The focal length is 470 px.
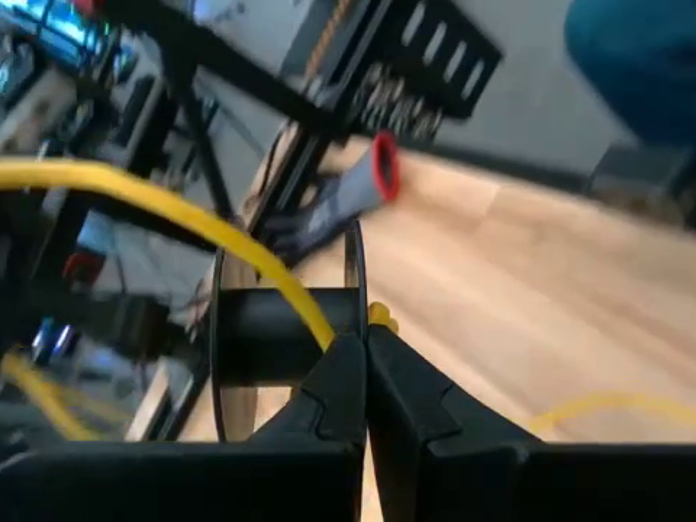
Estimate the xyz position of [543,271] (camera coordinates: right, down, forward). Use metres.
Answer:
(0.137, 0.008, 0.338)

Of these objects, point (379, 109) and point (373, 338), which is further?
point (379, 109)

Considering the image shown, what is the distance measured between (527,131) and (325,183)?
3.124 ft

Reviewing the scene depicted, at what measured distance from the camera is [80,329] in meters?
0.56

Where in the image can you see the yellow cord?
(292, 290)

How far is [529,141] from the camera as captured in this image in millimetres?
1321

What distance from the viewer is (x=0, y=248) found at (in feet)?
0.57

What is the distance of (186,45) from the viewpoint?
0.51m

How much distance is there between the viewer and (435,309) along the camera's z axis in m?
0.40

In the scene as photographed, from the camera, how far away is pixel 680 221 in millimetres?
262

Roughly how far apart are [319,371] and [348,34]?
26.87 inches

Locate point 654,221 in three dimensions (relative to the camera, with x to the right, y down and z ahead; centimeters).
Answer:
(18.0, -2.3, 28.4)

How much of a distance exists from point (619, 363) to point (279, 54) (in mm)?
3007

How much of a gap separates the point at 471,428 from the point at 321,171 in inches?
22.41

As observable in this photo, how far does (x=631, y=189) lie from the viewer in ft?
0.85

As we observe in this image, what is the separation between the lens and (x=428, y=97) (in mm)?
674

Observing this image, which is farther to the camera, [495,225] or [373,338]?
[495,225]

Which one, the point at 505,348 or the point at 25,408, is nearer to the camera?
the point at 505,348
